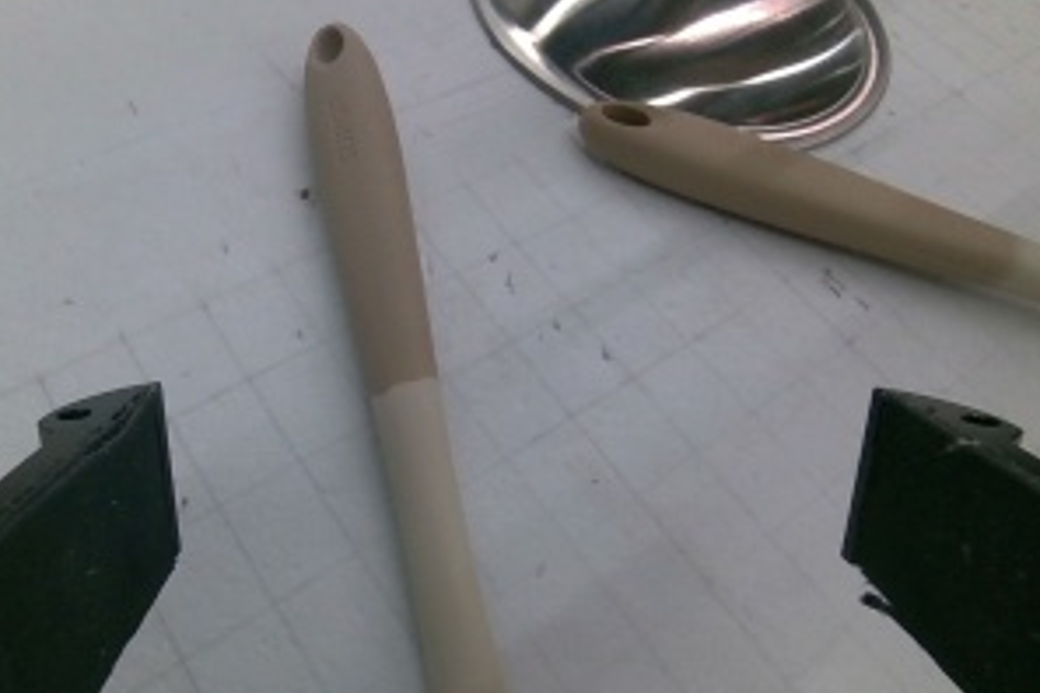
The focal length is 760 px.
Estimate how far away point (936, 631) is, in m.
0.083
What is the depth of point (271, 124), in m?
0.214
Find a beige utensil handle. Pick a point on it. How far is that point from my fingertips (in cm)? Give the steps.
Where the fingertips would meet: pixel (499, 430), depth: about 11.4 cm
Beige utensil handle: pixel (747, 176), depth: about 20.5 cm
Ahead = object depth - fingertip depth = 20.5 - 11.4 = 9.1 cm
Right of the fingertips: about 7.5 cm
Down from the fingertips: about -6.3 cm
Straight-line distance = sqrt(ahead^2 + right^2 + down^2) = sqrt(9.1^2 + 7.5^2 + (-6.3)^2) = 13.4 cm
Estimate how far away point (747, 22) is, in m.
0.253
